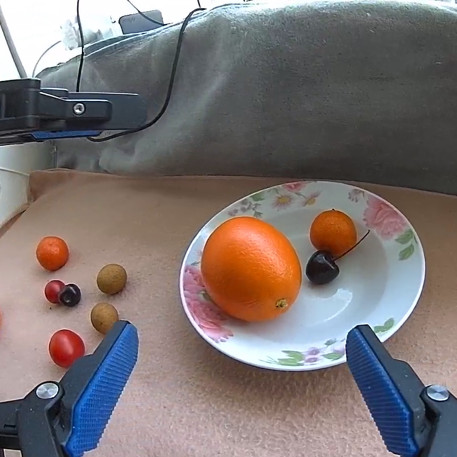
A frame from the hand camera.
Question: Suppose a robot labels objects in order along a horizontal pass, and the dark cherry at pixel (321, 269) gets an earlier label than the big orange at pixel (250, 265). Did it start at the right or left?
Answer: Right.

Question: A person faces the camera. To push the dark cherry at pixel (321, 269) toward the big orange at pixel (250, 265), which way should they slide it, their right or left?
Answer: Right.

